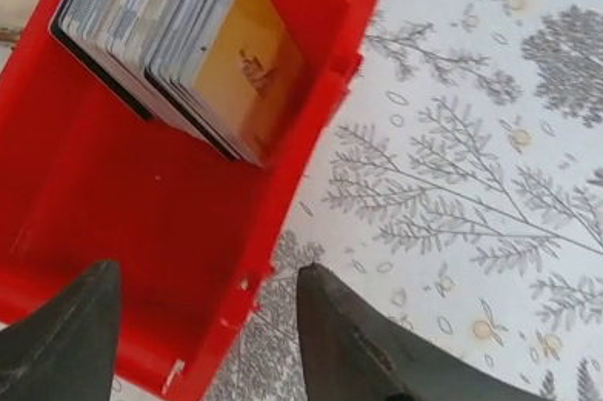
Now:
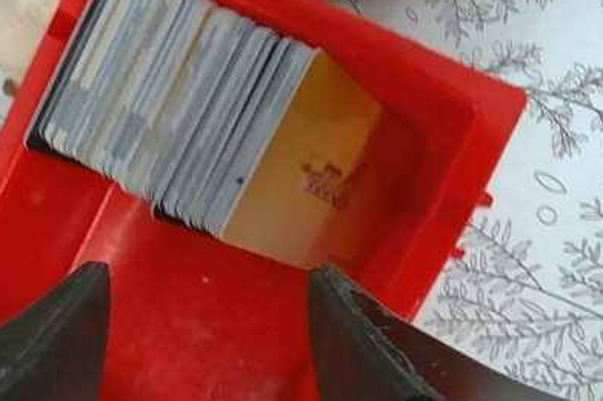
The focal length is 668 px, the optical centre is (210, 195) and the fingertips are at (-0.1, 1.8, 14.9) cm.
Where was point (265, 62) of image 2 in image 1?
out of view
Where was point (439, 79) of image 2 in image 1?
out of view
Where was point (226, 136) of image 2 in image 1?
[192, 21]
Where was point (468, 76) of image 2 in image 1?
out of view
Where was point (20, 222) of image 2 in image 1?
[32, 103]
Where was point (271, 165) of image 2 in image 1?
[222, 42]
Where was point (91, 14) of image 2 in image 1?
out of view
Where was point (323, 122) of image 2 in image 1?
[253, 23]
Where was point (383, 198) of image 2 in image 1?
[286, 98]
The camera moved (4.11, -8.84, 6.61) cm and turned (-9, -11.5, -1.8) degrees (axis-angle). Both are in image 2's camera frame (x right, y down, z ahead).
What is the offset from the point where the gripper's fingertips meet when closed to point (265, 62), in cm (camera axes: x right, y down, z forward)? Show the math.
Same point in image 1: out of view, so can't triangulate
Depth by eye ≈ 16.5 cm
Right of the camera = (x − centre x) × depth / focal length = (265 − 210) × 16.5 / 668 = 1.4 cm
Down from the camera = (y − centre y) × depth / focal length = (62 − 195) × 16.5 / 668 = -3.3 cm
From the fingertips = (right, down, depth) − fingertips = (1.4, -3.3, 16.5) − (-0.1, 1.8, 14.9) = (1.5, -5.1, 1.6) cm
Between the fingers? no
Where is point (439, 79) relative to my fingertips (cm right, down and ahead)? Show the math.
Same point in image 1: out of view, so can't triangulate
Depth by eye ≈ 16.0 cm
Right of the camera = (x − centre x) × depth / focal length = (439 − 210) × 16.0 / 668 = 5.5 cm
Down from the camera = (y − centre y) × depth / focal length = (79 − 195) × 16.0 / 668 = -2.8 cm
From the fingertips = (right, down, depth) − fingertips = (5.5, -2.8, 16.0) − (-0.1, 1.8, 14.9) = (5.6, -4.6, 1.1) cm
Between the fingers? no
